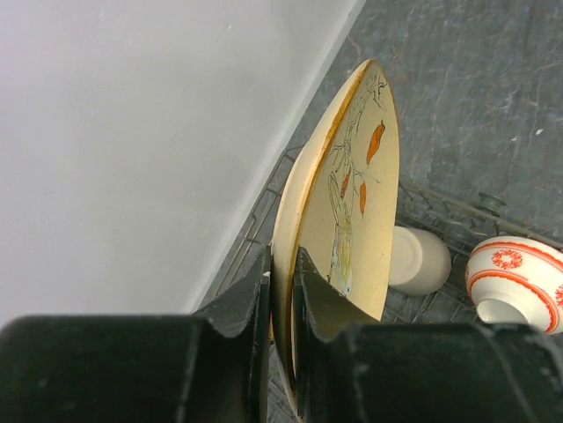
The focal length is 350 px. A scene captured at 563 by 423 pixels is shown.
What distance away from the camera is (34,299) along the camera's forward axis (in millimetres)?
451

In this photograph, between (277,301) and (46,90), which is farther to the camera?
(46,90)

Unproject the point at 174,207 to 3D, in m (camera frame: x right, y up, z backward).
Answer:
(-0.179, 0.008, -0.552)

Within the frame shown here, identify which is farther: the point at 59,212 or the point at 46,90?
the point at 59,212

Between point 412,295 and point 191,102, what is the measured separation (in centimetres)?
41.0

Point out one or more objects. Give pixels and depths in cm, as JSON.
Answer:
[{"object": "small red-and-white bowl", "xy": [515, 278], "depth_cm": 32.5}, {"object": "tall beige cup", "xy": [421, 259], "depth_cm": 33.5}]

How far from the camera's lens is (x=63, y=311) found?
0.489 m

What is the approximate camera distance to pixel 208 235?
0.631 m

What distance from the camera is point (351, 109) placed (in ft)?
0.624

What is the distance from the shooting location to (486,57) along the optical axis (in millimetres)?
484

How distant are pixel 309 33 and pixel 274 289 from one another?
23.15 inches

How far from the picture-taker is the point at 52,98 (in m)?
0.374

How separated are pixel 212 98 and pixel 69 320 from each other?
525 mm

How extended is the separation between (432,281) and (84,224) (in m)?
0.445

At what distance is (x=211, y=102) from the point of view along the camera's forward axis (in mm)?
520

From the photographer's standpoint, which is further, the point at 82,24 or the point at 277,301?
the point at 82,24

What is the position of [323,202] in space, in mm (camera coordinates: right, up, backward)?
(19, 5, -180)

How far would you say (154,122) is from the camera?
1.536 ft
